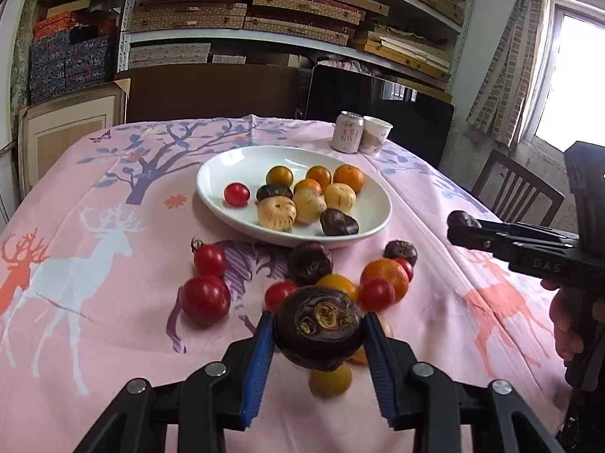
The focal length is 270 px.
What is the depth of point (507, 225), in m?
0.215
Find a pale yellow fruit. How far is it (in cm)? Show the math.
Location: (340, 196)
Endpoints: (324, 192), (355, 201)
Size in pixels = sqrt((355 - 324)**2 + (201 - 192)**2) = 32 px
Real size ~ 4.1 cm
Depth = focal length * real size / size in pixels = 270 * 4.1 / 32 = 34.6 cm
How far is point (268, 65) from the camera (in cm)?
103.5
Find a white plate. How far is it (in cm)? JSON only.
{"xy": [247, 166], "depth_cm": 38.9}
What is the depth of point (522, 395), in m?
0.175
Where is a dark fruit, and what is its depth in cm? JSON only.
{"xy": [318, 330], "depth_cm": 10.9}
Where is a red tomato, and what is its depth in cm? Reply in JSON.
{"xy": [203, 297], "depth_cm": 17.9}
